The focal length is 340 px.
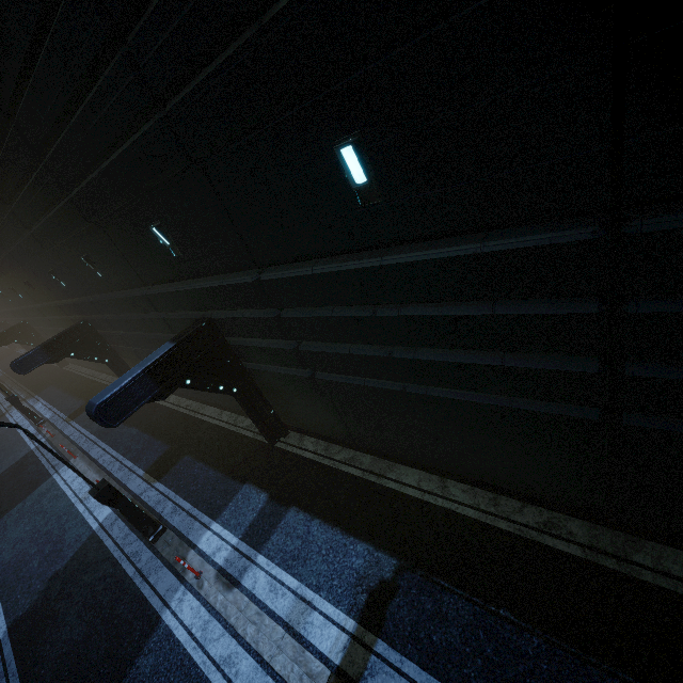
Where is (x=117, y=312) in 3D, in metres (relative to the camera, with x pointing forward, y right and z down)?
(13.87, -9.08, -1.19)

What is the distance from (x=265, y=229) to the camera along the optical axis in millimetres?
6484

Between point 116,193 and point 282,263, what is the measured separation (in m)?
4.60

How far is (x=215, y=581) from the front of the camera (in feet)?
28.0

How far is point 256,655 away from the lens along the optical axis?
22.7 ft

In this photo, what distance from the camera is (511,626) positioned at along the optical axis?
580 cm

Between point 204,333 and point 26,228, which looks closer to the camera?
point 204,333

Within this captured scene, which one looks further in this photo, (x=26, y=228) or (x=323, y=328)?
(x=26, y=228)

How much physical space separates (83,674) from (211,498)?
14.5 feet

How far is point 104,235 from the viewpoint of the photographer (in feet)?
34.3

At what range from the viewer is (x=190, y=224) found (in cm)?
768

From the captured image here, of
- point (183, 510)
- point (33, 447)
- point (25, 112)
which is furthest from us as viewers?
point (33, 447)

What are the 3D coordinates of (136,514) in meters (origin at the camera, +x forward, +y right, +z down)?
(9.84, -5.92, 4.99)

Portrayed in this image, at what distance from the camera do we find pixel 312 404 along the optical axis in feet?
33.4

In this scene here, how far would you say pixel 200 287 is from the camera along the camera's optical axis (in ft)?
29.0

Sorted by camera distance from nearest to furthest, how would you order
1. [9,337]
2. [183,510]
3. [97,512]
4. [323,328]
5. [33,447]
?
[323,328] → [183,510] → [97,512] → [33,447] → [9,337]

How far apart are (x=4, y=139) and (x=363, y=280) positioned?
11.9 meters

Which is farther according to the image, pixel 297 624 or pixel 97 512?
pixel 97 512

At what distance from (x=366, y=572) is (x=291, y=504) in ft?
9.60

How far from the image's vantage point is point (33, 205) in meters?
11.4

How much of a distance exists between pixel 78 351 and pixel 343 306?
17086 mm

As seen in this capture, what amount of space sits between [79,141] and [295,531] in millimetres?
10485

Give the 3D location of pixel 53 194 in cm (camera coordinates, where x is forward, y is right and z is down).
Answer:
(1004, -845, -431)
